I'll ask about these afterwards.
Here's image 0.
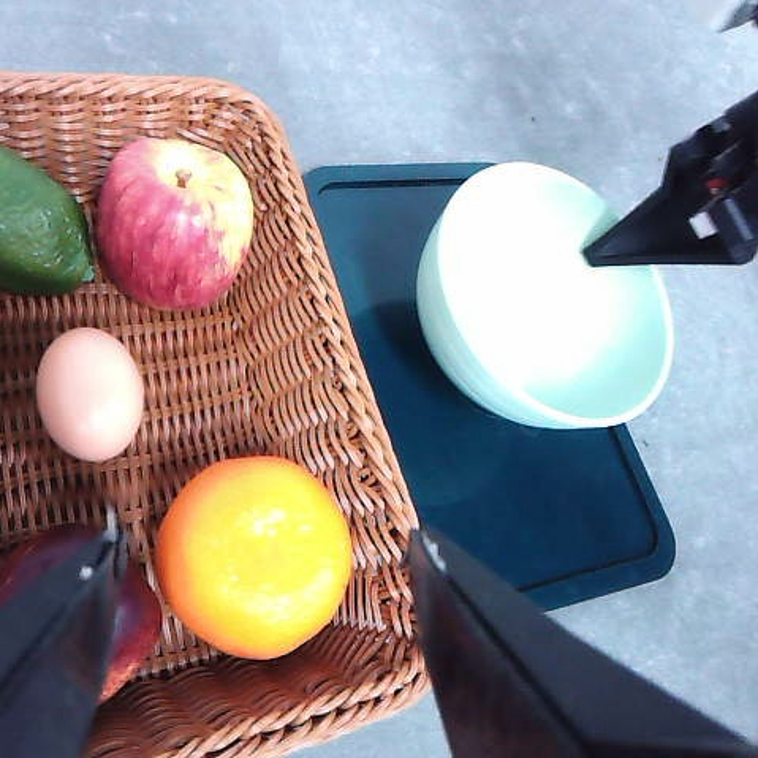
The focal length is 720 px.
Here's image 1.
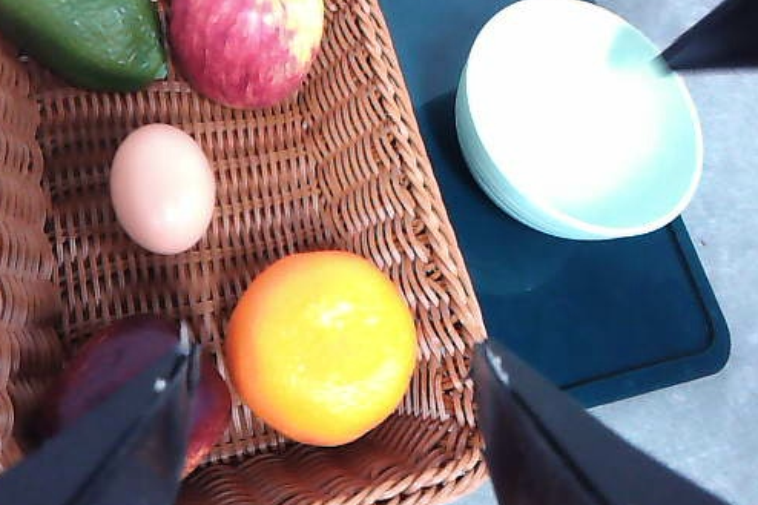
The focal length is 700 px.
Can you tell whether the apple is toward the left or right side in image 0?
left

